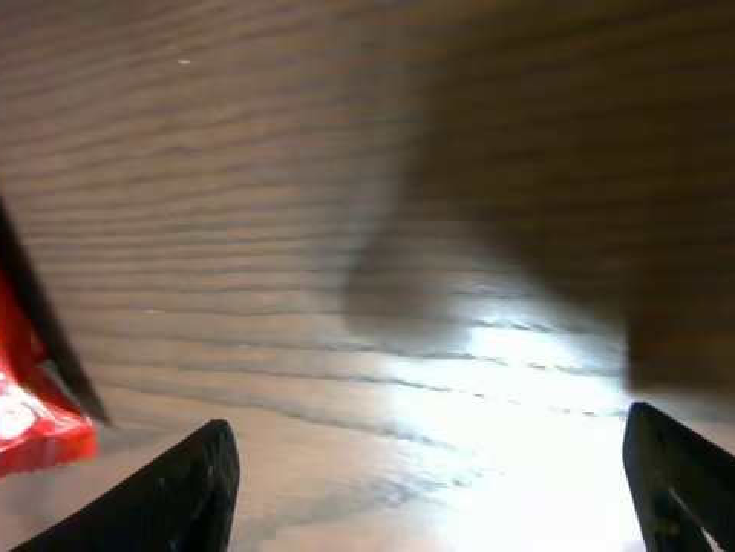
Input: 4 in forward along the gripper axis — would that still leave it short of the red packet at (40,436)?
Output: No.
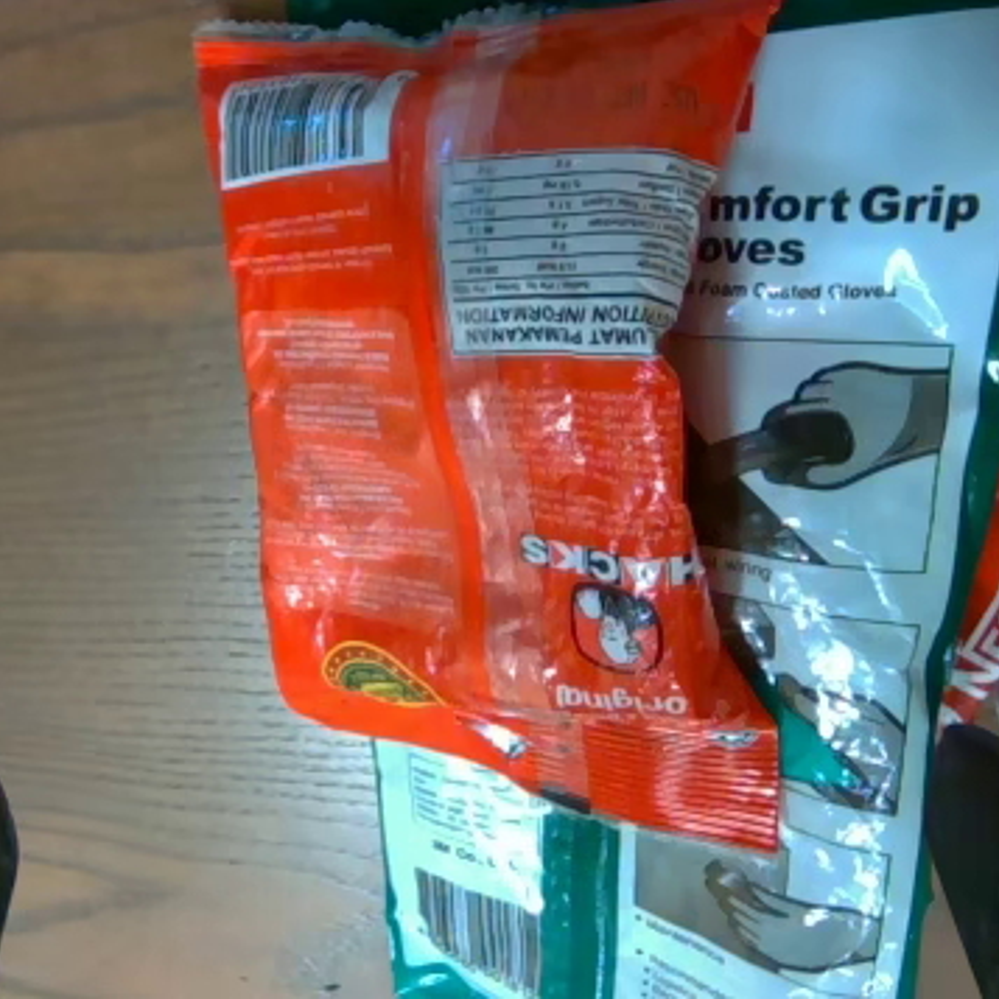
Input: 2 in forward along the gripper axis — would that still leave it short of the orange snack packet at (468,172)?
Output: Yes.
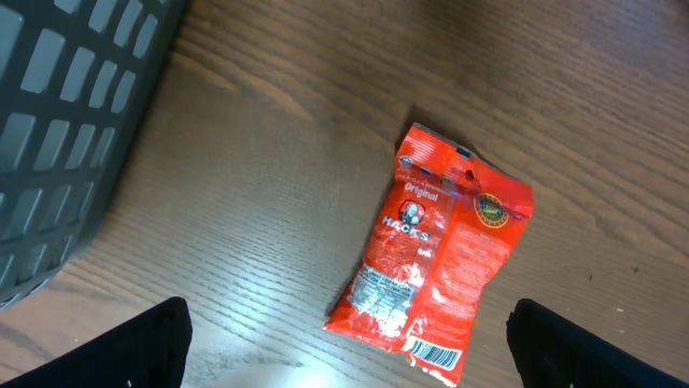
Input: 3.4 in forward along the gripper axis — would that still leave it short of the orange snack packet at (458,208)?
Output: Yes.
